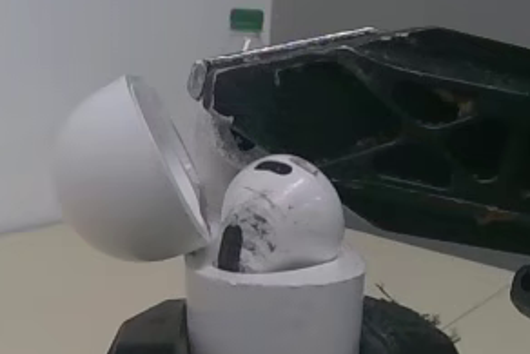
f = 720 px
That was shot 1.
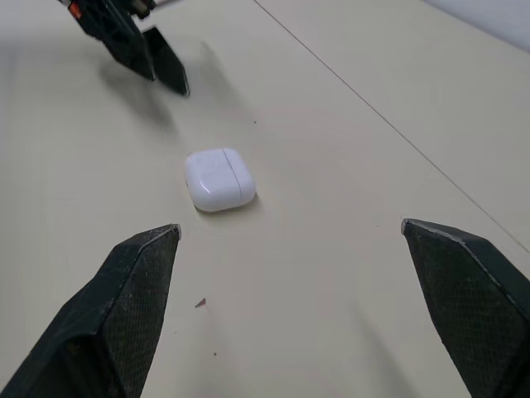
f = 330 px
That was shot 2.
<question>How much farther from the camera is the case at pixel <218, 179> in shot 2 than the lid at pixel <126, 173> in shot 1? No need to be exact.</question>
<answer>15 centimetres</answer>
